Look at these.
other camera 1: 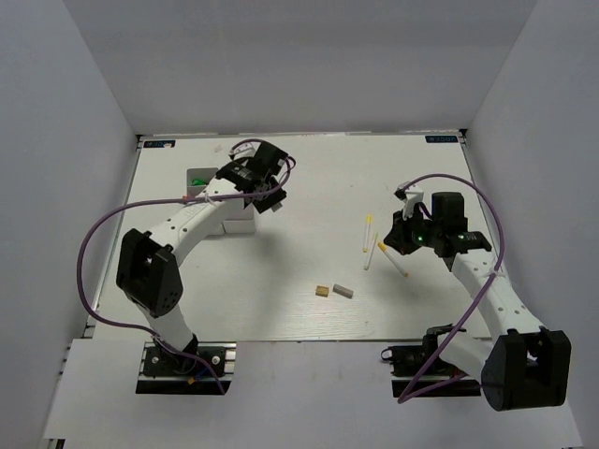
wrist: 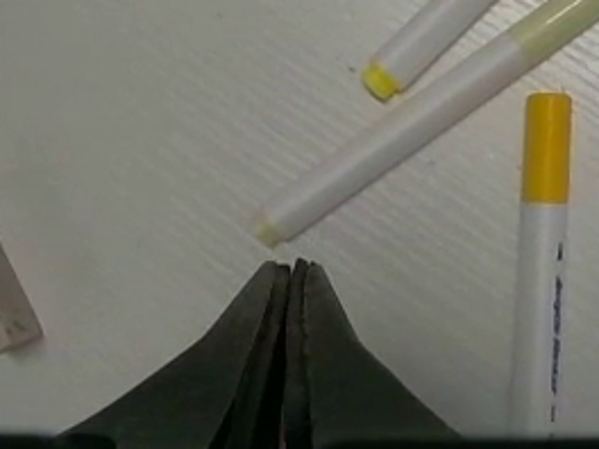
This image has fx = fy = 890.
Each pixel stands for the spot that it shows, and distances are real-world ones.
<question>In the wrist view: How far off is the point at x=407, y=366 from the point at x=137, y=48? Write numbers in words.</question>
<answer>Thirteen centimetres.</answer>
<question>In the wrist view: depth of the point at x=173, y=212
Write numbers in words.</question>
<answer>Twenty-eight centimetres.</answer>
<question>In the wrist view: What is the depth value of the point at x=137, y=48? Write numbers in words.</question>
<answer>Twenty-eight centimetres.</answer>
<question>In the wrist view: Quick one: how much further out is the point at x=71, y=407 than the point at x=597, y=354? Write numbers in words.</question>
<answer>Four centimetres.</answer>
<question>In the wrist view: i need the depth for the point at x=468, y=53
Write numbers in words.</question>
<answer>Twenty-five centimetres.</answer>
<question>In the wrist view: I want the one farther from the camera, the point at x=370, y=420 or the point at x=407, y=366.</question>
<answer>The point at x=407, y=366.</answer>
